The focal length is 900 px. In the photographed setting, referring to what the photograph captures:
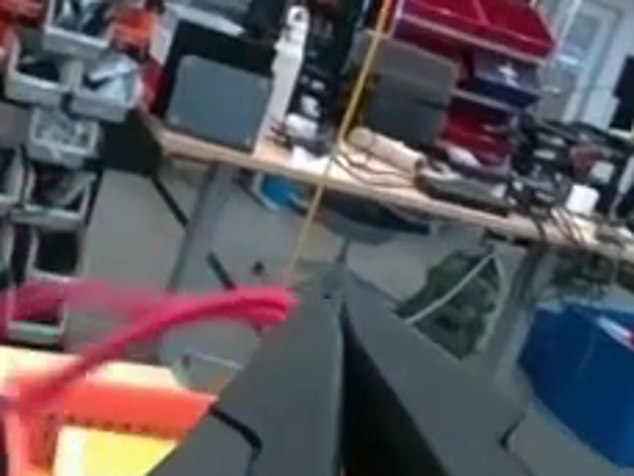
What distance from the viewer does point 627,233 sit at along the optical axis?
3.015 m

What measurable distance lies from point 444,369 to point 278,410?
18 mm

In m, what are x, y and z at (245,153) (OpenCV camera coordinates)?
(-0.178, -0.206, 2.195)

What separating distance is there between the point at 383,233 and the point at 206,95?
61.70 inches

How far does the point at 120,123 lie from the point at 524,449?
2.279 meters

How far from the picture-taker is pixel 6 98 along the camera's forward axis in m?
2.140

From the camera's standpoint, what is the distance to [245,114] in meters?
2.225

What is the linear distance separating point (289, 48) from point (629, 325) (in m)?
1.627

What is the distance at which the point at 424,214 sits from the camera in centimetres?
249.7

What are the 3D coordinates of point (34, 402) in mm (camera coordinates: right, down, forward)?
(-95, 55, 301)

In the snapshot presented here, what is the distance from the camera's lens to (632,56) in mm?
4825

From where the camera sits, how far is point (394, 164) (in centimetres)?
269.4

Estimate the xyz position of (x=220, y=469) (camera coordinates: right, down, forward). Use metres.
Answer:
(-0.007, 0.017, 0.067)

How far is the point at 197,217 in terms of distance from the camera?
2.696 meters

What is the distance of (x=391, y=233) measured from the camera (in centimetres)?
363.3

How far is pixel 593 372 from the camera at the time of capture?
3106mm

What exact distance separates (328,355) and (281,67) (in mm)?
2332

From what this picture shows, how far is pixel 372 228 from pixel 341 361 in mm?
3526
